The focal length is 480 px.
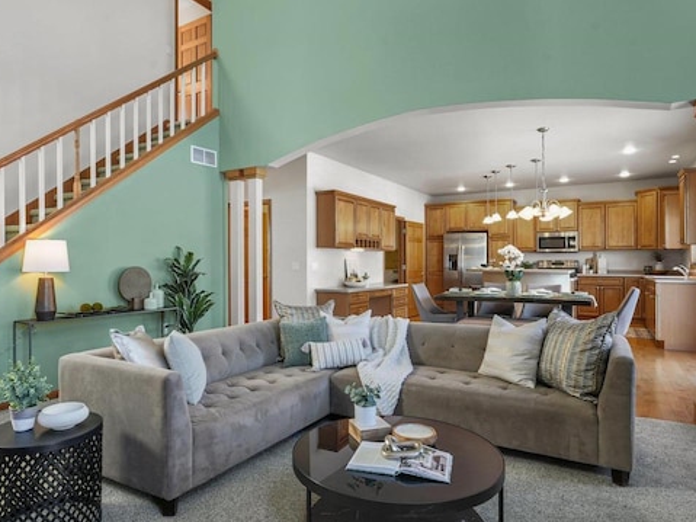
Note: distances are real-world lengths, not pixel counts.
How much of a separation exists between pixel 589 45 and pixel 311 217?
3.90 meters

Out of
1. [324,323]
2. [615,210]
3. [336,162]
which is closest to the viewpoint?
[324,323]

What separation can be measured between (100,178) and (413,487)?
16.2 feet

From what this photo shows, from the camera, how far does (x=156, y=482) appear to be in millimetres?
2320

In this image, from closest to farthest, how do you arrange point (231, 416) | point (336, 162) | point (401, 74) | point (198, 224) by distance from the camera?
point (231, 416) → point (401, 74) → point (198, 224) → point (336, 162)

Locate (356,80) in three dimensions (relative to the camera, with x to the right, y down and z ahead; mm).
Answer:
(84, -1878, 5054)

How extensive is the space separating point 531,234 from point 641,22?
6.49m

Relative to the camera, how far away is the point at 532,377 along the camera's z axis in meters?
3.20

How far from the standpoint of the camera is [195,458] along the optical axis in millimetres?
2431

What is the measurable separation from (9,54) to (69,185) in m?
1.45

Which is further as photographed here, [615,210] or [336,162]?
[615,210]

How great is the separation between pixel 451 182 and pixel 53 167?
6.84 metres

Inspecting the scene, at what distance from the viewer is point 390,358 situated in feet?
12.1

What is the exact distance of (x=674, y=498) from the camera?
8.44ft

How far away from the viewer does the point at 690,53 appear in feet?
12.4

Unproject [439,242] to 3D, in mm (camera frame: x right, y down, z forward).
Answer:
(2032, -422, 10916)

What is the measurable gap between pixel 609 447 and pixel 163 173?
4787 mm

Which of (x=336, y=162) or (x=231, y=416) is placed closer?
(x=231, y=416)

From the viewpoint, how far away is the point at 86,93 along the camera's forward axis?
227 inches

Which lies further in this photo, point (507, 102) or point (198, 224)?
point (198, 224)

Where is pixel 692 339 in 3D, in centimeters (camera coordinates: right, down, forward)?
(455, 104, 661)

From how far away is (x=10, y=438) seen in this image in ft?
6.71

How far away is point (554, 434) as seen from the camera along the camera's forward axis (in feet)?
9.39
